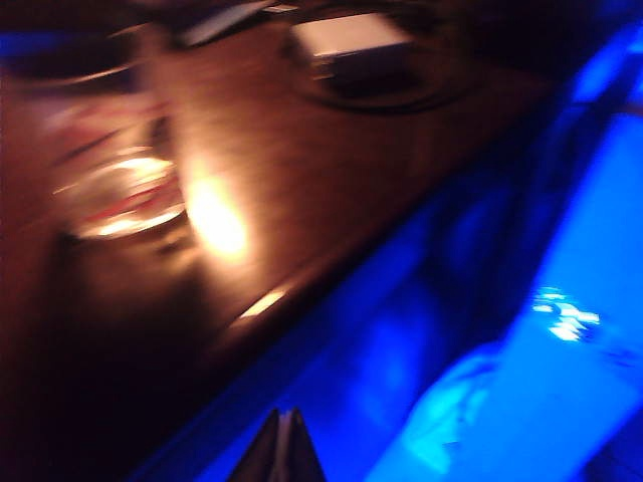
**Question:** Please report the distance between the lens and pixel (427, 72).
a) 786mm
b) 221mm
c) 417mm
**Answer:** c

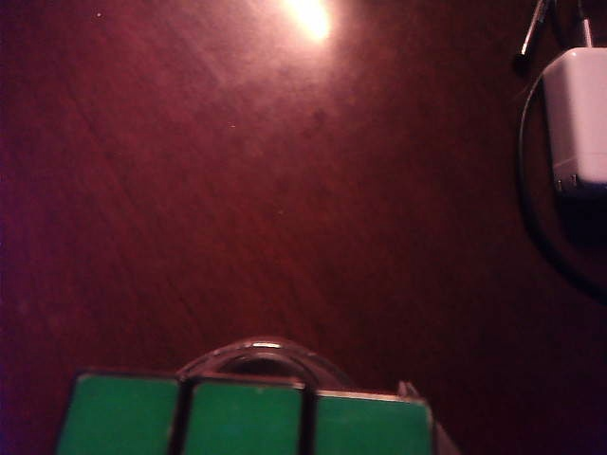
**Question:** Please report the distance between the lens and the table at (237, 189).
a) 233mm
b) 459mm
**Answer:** a

